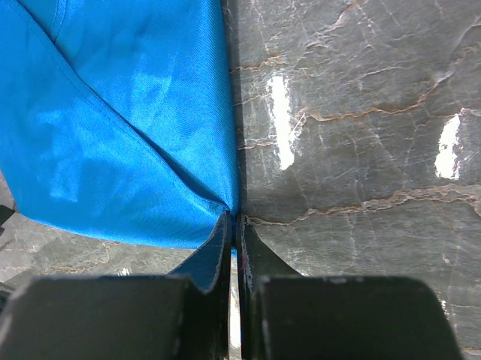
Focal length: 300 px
From the viewpoint of this photo, the cloth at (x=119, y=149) is 17 centimetres away.
In the left-right direction, the cloth is displaced from the claw by 7 centimetres to the left.
